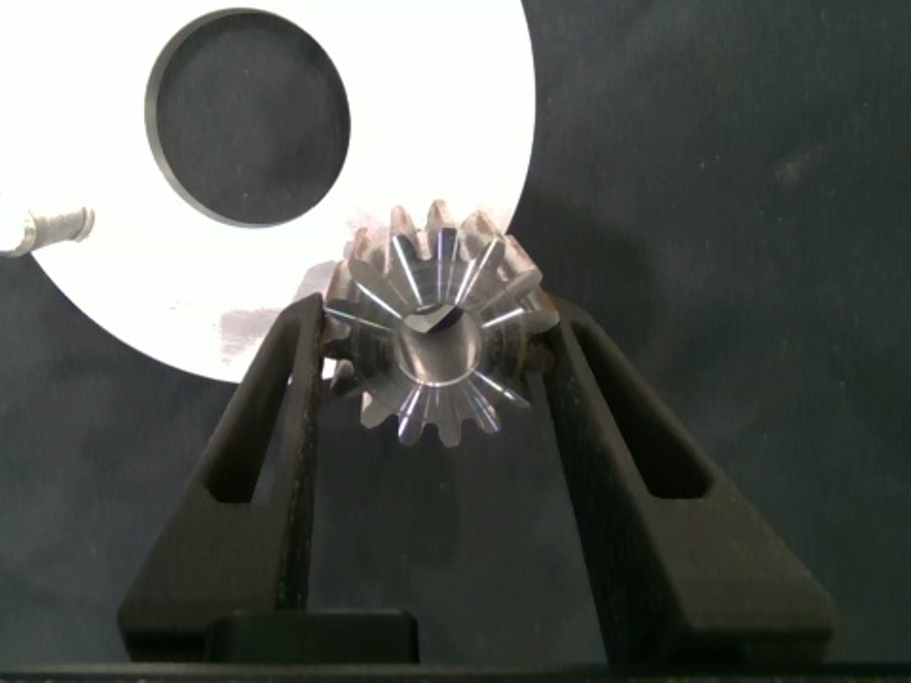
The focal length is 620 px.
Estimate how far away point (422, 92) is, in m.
0.144
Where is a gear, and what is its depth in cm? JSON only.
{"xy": [437, 306], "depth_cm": 10.5}
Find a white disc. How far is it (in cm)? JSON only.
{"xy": [181, 277], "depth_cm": 16.4}
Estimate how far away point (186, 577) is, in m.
0.068
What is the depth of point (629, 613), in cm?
7.7
